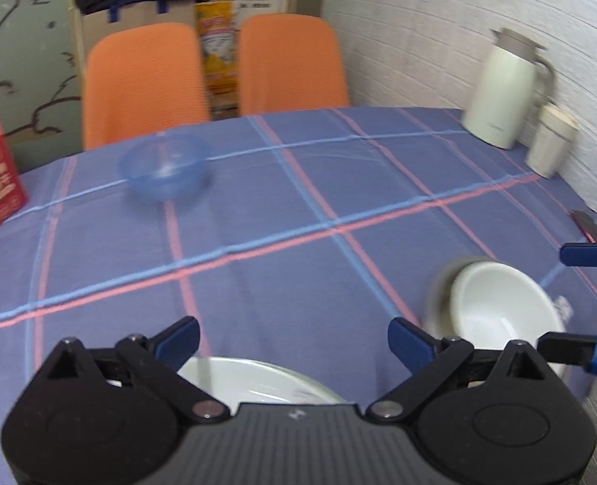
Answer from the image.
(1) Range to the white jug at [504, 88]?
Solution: 44.5 cm
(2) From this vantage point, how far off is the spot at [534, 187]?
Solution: 42.7 cm
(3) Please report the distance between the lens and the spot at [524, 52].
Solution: 37.9 cm
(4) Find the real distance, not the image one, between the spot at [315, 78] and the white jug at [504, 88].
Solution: 61.0 cm
